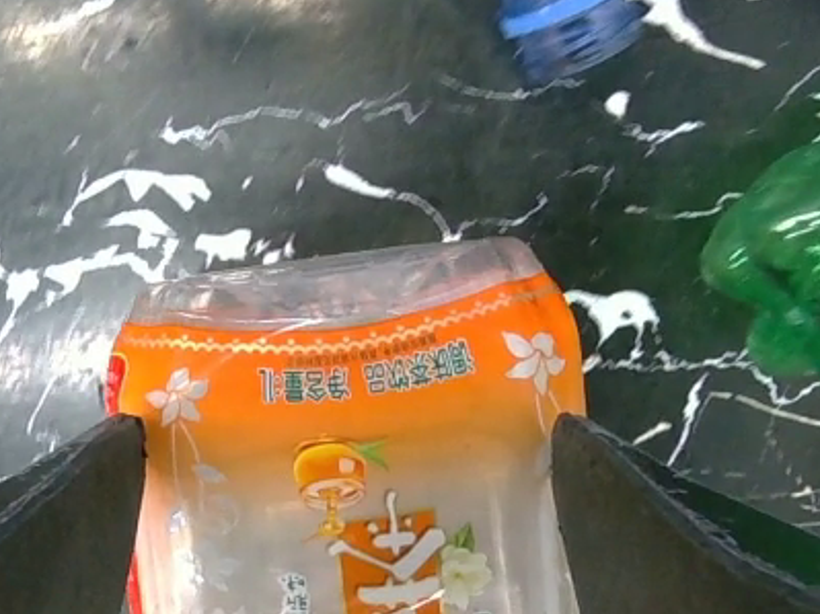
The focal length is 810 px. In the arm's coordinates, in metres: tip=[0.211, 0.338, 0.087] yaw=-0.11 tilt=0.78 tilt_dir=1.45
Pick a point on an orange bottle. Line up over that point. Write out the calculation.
Orange bottle: at (352, 555)
Where the gripper would land: (350, 440)
Gap right in the picture ≈ 0.000 m
Gap up in the picture ≈ -0.019 m
Picture right, in the arm's axes = (cos(yaw), sin(yaw)) = (cos(-0.11), sin(-0.11)) = (0.994, -0.110)
Picture up, in the arm's axes = (-sin(yaw), cos(yaw)) = (0.110, 0.994)
Move = gap right × picture right + gap up × picture up = 0.000 × (0.994, -0.110) + (-0.019) × (0.110, 0.994) = (-0.002, -0.019) m
New position = tip + move = (0.211, 0.338) + (-0.002, -0.019) = (0.209, 0.319) m
Distance to move = √((-0.002)² + (-0.019)²) = 0.019 m
Lined up already (within 0.02 m)? 0.019 < 0.02, so yes
